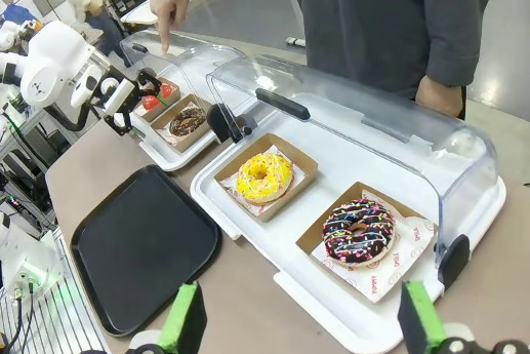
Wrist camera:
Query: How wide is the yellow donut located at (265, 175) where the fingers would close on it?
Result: roughly 9.1 centimetres
